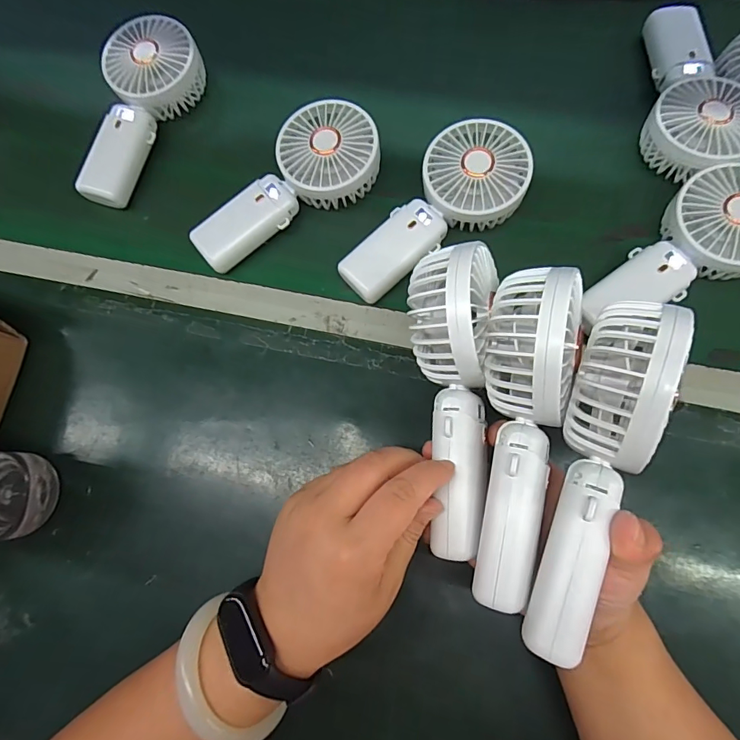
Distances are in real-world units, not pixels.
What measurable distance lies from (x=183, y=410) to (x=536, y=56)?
487 mm

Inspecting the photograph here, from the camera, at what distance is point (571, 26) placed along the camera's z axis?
1.510ft

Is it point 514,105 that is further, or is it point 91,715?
point 514,105

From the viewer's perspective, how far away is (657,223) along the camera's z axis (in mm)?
380

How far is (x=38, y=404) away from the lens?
377 mm

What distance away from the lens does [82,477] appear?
14.09 inches

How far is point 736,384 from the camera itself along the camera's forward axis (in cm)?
34.8

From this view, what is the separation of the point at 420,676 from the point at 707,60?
1.822 feet

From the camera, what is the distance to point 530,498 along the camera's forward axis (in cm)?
23.2

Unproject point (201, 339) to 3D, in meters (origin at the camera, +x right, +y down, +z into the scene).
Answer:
(-0.142, -0.026, 0.377)

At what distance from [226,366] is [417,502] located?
0.22 m

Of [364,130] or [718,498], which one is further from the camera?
[364,130]

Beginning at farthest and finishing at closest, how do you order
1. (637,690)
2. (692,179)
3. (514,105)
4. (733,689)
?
(514,105) > (692,179) > (733,689) > (637,690)

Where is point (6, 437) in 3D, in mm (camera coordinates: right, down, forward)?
(-298, 56, 367)

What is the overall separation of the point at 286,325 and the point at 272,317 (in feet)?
0.05

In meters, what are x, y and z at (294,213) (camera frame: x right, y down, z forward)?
(-0.067, -0.139, 0.397)

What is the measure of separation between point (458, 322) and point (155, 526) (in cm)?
27.9

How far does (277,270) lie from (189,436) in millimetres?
161

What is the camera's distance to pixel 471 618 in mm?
314

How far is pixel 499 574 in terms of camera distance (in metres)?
0.22

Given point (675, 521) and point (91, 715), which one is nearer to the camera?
point (91, 715)

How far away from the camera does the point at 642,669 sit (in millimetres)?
252

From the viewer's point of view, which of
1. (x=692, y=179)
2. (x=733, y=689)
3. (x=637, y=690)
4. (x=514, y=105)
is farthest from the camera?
(x=514, y=105)
